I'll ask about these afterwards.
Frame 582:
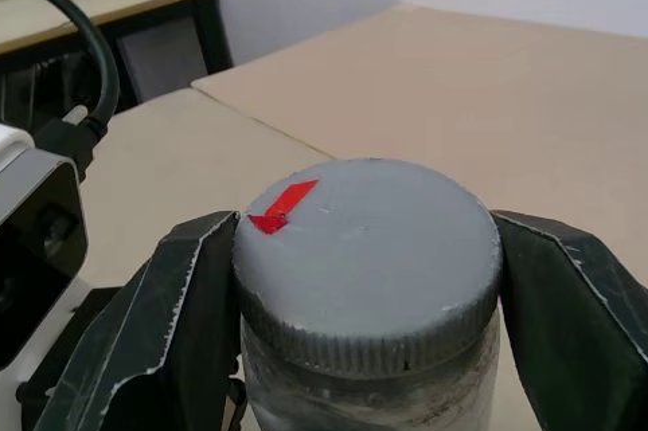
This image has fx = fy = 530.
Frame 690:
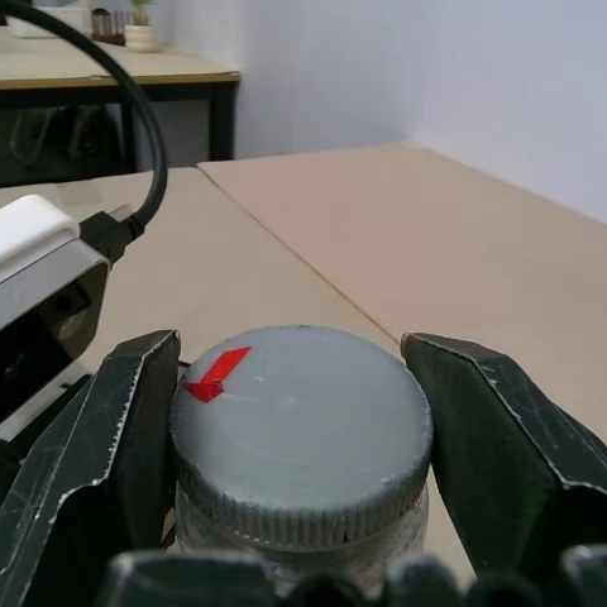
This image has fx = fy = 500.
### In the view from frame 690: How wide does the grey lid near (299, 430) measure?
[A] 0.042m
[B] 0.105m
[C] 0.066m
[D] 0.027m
[A] 0.042m

